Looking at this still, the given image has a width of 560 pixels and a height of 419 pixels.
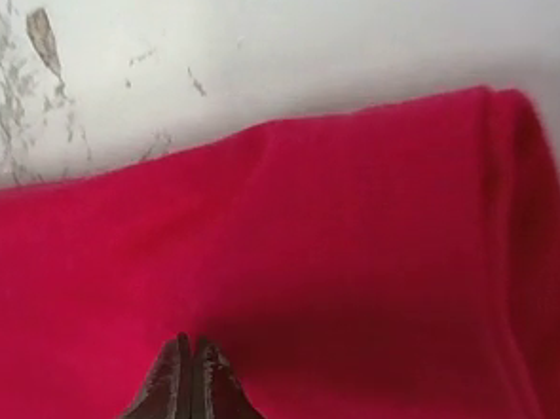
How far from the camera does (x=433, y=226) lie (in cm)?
12.8

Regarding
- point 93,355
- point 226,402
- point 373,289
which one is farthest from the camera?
point 93,355

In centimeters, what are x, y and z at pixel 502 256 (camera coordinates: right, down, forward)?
(3.6, 0.8, 12.6)

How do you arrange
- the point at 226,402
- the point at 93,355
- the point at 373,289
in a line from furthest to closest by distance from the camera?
1. the point at 93,355
2. the point at 373,289
3. the point at 226,402

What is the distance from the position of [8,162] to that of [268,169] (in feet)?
0.245

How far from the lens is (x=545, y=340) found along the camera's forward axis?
0.126 metres

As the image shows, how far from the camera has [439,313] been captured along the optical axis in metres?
0.129

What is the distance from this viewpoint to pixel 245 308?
14.0cm

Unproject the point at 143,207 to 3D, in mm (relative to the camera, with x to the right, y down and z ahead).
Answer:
(-28, 0, 148)

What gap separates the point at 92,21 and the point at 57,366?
7.7 centimetres

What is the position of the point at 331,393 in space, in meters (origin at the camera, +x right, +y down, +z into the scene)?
(0.009, 0.034, 0.138)

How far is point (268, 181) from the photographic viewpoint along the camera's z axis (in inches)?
5.38

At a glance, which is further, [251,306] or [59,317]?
[59,317]

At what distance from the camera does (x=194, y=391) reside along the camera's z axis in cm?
11.4

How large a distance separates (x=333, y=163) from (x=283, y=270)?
2.1 cm

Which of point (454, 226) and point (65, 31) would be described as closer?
point (454, 226)

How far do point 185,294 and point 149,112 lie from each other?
4.1cm

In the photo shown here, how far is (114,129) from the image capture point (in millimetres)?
162

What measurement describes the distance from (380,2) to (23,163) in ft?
0.298

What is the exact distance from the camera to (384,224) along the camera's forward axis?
130 millimetres

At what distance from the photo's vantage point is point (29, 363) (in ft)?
0.541

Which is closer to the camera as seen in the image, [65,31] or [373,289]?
[373,289]
